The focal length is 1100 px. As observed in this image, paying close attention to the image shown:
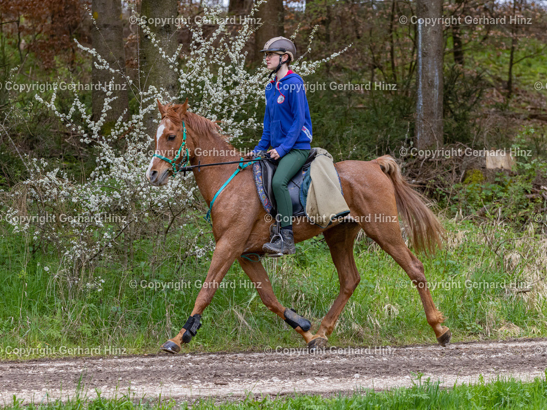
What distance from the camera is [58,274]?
14017 mm

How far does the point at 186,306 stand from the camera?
1427cm

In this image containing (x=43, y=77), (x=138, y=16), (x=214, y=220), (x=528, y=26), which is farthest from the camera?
(x=528, y=26)

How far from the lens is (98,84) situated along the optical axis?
22032mm

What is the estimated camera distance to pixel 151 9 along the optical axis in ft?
57.3

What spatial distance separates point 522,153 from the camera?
22.2 m

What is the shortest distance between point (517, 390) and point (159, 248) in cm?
677

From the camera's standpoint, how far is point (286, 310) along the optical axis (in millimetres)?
12710

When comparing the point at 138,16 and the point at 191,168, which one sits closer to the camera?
the point at 191,168

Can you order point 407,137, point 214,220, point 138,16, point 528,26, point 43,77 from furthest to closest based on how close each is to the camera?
point 528,26, point 43,77, point 407,137, point 138,16, point 214,220

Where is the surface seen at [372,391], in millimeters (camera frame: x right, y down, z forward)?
(843, 1583, 9337)

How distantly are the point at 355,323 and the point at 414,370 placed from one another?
2.85 m

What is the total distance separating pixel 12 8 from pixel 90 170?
7.06 m

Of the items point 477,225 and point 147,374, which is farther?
point 477,225

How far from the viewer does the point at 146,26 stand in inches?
658

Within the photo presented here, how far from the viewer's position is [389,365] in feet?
38.5

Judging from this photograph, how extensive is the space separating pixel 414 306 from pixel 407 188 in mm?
2071

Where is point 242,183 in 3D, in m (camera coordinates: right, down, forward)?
(-0.34, -0.24, 12.14)

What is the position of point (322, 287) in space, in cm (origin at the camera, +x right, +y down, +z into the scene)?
(68, 113, 1510)

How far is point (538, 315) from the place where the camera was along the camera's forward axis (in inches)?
581

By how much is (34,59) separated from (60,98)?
350 inches

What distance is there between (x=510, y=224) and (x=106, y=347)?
8680 millimetres
